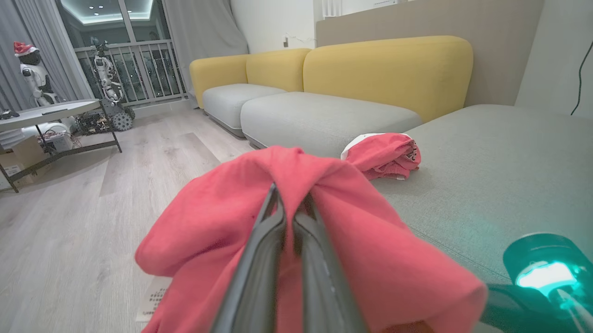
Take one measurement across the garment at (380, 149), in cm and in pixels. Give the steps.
Real size ~ 10.4 cm
Edge pixels: (380, 177), (381, 133)
Size in pixels = sqrt((381 - 380)**2 + (177 - 133)**2) = 44 px
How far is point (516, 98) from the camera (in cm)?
108.1
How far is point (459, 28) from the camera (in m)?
1.15
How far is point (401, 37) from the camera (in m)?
1.42
